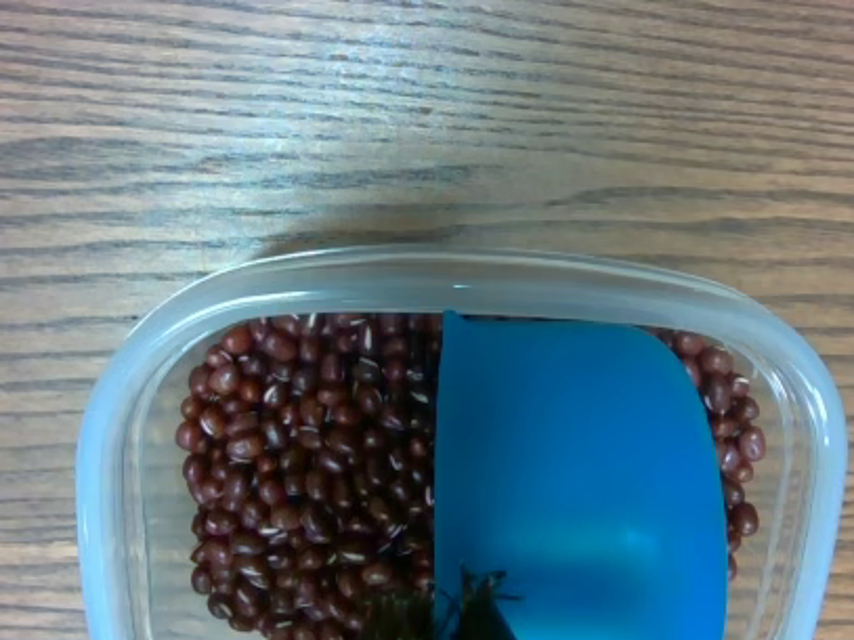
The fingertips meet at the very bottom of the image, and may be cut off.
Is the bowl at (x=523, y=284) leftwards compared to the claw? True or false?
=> False.
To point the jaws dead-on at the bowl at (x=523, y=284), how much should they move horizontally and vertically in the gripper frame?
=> Right 1.3 cm, then up 3.2 cm.
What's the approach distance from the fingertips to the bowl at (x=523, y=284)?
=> Approx. 5.6 cm.
